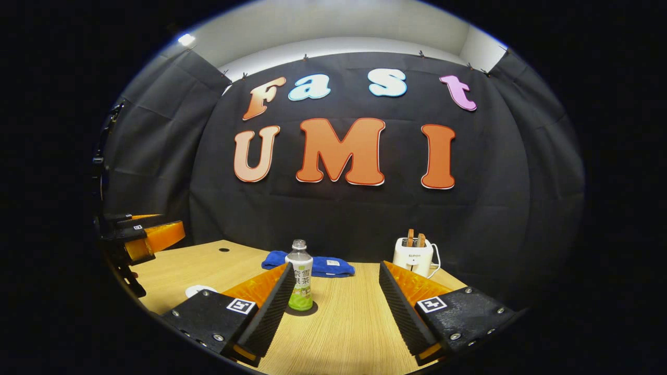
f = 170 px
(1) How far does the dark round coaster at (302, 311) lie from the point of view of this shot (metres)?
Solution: Roughly 0.266 metres.
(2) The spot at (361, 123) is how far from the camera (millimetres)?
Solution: It's about 565 millimetres away.
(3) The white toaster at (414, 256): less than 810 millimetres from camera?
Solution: Yes
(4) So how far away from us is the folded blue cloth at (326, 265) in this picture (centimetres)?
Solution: Roughly 49.8 centimetres from the viewpoint.
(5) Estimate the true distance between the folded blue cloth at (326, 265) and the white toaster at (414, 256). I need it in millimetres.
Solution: I get 286 millimetres.
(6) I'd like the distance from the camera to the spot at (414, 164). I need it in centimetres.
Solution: It's roughly 51.6 centimetres from the lens.
